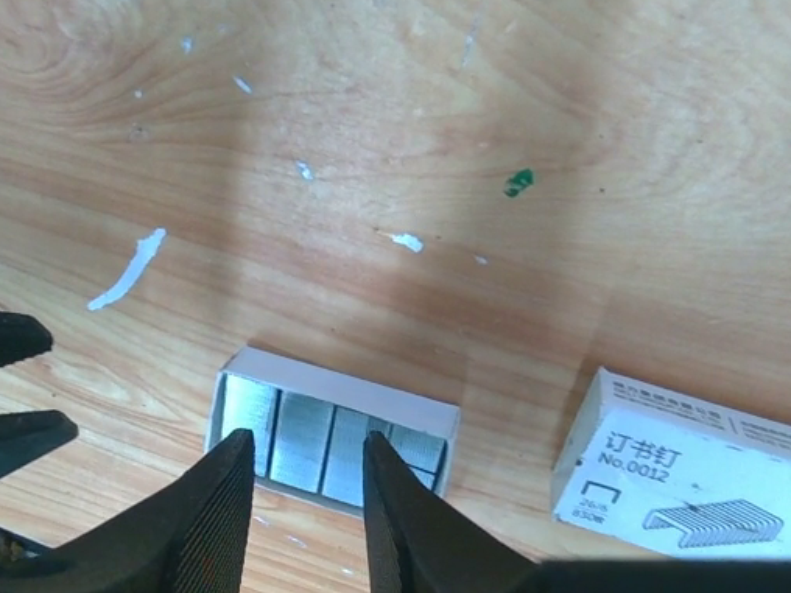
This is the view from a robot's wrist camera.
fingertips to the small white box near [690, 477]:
77 millimeters.
